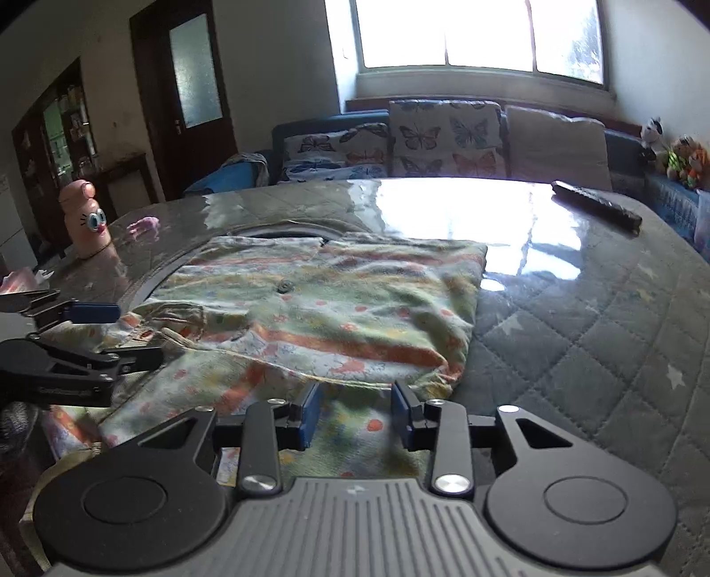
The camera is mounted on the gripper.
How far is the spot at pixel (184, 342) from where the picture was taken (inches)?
9.1 in
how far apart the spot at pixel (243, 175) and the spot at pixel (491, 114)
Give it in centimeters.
133.1 cm
